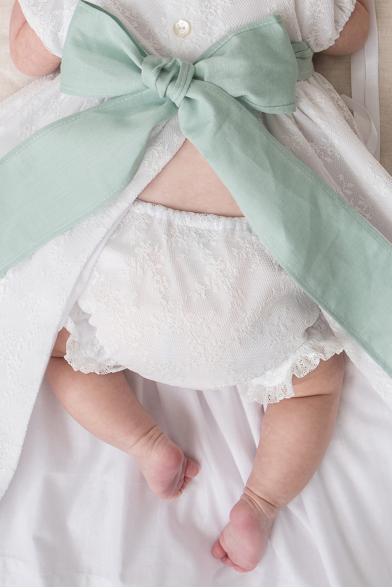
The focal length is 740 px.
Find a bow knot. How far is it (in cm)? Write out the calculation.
Pixel: (167, 77)
Edge pixels: (141, 63), (188, 87)
Size in pixels = √((188 - 141)² + (87 - 63)²) = 53 px
True size ≈ 4.4 cm
Distance = focal length × true size / size in pixels = 740 × 4.4 / 53 = 61.4 cm
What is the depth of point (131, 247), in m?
0.640
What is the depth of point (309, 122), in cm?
68.3
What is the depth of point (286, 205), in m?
0.631
